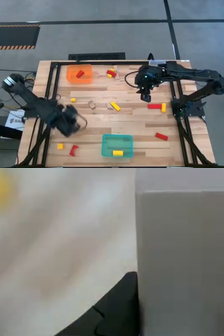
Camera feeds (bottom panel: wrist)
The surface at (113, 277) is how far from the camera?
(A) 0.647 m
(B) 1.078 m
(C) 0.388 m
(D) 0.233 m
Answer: (D)
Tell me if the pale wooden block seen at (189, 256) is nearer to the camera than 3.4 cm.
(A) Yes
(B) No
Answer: (B)
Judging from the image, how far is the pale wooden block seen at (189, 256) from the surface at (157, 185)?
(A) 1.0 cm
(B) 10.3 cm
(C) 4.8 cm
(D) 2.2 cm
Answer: (D)
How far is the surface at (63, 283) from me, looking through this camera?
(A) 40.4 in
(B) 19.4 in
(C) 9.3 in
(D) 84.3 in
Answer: (C)
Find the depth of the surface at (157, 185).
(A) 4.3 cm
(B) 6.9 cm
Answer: (B)
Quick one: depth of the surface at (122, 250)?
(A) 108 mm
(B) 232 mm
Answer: (B)
